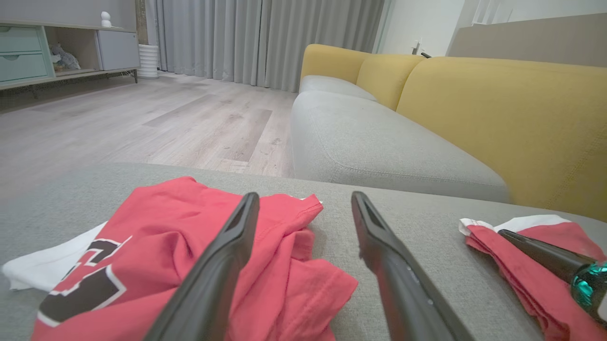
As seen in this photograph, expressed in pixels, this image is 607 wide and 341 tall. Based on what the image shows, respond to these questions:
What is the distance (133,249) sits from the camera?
0.129 m

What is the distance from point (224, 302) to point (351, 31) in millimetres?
3797

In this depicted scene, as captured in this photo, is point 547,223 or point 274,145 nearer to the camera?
point 547,223

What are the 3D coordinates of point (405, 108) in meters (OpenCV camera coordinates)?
(0.625, -0.457, 1.432)

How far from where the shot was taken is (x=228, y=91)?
268.5 cm

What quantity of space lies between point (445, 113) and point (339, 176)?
0.789 meters

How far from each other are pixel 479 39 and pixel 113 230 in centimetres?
184.8

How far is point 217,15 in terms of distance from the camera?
2.972 meters

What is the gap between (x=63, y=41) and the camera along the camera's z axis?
1756 mm

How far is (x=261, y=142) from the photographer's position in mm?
1484

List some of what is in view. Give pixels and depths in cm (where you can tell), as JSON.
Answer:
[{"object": "red cloth", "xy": [161, 222], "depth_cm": 15.7}, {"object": "low cabinet", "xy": [48, 52]}, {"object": "grey sofa seat", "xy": [369, 142], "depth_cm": 65.4}]

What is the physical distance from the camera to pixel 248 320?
0.114 metres

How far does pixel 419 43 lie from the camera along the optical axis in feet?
6.440

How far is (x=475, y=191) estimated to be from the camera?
2.055ft

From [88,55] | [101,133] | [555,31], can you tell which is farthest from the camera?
[88,55]

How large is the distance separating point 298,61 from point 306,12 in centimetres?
60.9

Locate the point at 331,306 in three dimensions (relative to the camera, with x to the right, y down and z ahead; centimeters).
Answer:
(1.6, 7.4, 13.7)

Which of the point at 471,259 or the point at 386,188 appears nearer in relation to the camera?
the point at 471,259
